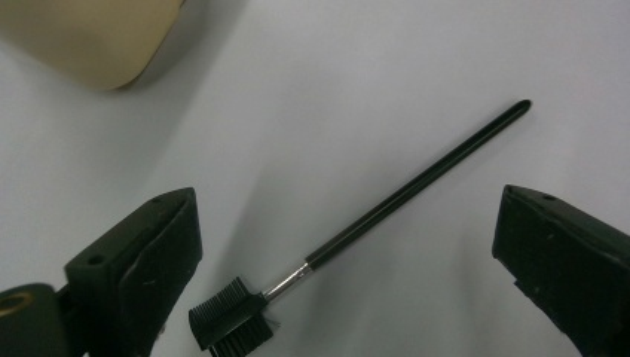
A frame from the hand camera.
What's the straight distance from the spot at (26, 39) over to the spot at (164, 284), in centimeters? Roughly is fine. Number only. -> 9
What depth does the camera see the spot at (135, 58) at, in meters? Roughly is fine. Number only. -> 0.13
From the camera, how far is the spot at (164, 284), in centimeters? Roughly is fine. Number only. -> 7
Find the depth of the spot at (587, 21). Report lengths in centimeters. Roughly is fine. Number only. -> 15
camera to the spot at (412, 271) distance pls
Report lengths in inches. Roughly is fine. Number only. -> 5
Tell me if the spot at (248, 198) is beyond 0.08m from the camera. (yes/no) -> yes
